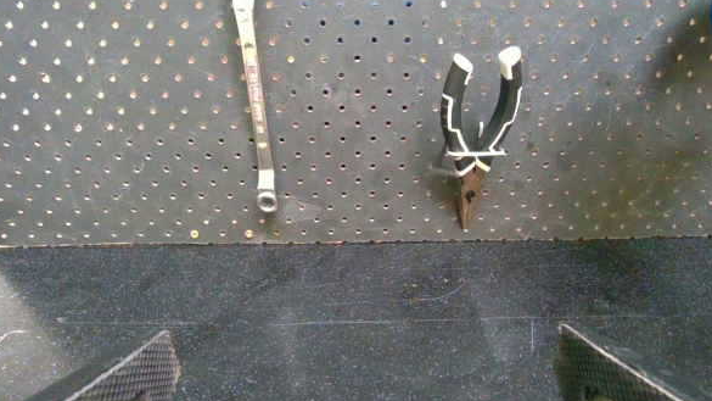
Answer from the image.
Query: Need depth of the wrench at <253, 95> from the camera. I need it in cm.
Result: around 31.1 centimeters
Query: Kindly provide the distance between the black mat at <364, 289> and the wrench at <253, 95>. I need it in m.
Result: around 0.180 meters
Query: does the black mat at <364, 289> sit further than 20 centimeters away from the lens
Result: yes
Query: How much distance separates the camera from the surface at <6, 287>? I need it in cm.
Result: around 33.1 centimeters
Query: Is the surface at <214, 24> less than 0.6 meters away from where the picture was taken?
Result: yes
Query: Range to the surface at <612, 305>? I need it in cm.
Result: around 31.1 centimeters
